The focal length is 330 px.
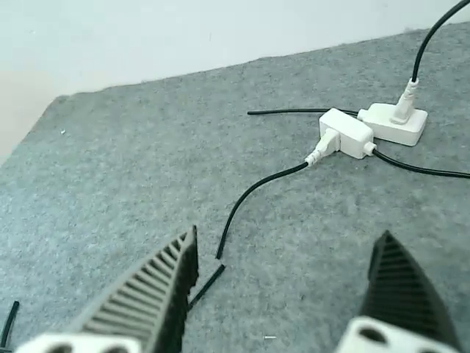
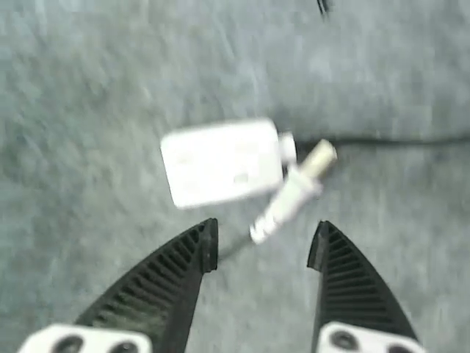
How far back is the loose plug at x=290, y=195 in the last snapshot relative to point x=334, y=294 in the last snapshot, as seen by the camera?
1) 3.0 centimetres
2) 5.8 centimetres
2)
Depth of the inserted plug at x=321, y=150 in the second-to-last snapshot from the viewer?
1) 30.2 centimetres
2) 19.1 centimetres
1)
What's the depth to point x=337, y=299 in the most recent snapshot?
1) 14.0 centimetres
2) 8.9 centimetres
2)
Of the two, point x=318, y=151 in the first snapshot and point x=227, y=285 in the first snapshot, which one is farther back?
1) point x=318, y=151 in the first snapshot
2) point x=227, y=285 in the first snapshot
1)
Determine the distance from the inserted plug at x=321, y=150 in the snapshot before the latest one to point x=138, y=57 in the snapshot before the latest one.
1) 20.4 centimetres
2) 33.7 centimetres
2)
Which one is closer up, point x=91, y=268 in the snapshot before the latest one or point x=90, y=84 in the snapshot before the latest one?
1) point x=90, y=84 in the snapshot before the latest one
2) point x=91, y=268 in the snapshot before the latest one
2)
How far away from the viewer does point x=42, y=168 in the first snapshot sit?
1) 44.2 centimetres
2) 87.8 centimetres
1)
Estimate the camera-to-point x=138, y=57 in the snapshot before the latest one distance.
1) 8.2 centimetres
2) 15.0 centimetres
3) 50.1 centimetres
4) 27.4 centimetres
3)
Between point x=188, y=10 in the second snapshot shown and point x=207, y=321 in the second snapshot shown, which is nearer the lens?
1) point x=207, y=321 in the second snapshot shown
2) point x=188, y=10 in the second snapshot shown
2)
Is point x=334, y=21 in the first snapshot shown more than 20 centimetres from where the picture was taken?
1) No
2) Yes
2)
